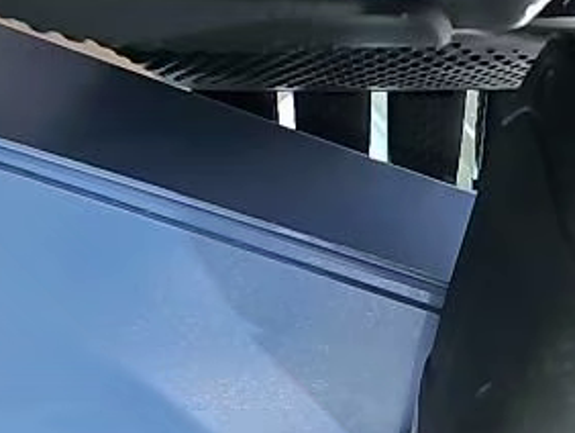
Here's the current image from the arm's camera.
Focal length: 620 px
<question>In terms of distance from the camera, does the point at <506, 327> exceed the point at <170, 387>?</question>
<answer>No</answer>
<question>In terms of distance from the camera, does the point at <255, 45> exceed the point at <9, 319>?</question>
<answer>No</answer>
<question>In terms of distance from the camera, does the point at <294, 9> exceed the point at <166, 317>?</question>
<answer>No</answer>
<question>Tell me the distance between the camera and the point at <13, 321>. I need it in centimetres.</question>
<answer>11.0</answer>
